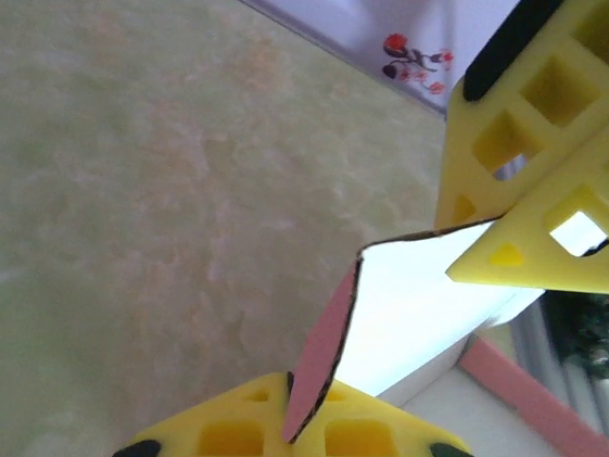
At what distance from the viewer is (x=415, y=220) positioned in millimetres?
400

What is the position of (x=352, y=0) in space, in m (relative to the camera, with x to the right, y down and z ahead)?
(0.067, -0.320, 0.604)

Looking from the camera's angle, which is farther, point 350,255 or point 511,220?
point 350,255

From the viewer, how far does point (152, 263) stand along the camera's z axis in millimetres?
249

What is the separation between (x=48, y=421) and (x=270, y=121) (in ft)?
0.973

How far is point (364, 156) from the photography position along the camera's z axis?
0.432 metres

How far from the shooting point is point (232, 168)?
332 mm

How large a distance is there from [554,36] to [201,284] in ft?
0.724

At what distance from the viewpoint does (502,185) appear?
3.18 inches

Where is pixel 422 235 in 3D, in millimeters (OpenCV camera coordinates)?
(20, 1, 72)

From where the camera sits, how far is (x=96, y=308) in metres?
0.217

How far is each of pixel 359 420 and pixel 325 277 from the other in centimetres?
23.6

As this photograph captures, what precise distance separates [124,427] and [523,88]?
0.664ft

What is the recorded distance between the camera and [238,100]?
0.394m

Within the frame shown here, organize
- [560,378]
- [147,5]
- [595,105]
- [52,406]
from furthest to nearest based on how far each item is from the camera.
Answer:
[147,5] > [560,378] > [52,406] > [595,105]

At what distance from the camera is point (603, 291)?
0.071m

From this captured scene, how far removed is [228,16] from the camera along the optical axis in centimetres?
49.3

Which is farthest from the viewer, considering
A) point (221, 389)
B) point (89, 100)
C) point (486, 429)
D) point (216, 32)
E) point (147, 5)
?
point (216, 32)

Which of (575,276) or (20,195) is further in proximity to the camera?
(20,195)

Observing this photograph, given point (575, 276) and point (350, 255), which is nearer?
point (575, 276)

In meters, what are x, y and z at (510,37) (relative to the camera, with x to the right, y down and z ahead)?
(0.036, -0.034, 0.077)

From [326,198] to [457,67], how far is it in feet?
1.315

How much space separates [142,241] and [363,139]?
0.898 feet
